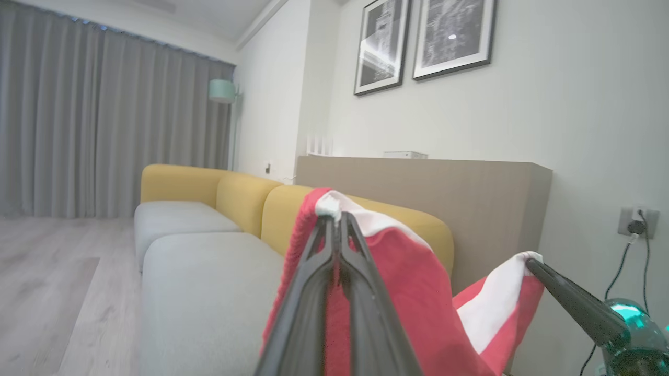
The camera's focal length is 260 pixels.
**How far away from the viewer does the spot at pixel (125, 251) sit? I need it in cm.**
191.8 centimetres

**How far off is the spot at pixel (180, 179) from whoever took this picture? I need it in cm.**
251.2 centimetres

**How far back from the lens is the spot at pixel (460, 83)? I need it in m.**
1.273 metres

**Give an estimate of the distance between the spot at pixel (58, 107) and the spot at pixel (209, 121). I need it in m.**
1.496 metres

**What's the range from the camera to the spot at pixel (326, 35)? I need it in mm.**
2043 millimetres

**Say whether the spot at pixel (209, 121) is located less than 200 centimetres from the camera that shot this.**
No

